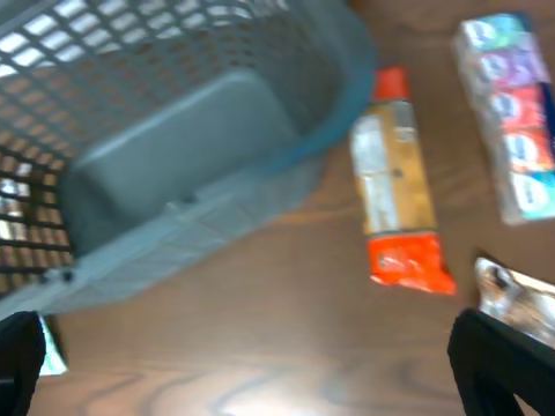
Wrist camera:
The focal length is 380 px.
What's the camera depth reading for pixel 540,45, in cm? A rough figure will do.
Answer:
53
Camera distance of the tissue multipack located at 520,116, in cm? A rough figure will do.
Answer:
45
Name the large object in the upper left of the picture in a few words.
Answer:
a grey plastic basket
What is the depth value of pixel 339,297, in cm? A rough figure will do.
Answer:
49
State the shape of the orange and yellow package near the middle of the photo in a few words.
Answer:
long and roughly rectangular
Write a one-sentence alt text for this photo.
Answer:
A blurry view from above of a grey plastic basket and several packaged items on a brown wooden surface, with dark gripper fingers at the bottom corners.
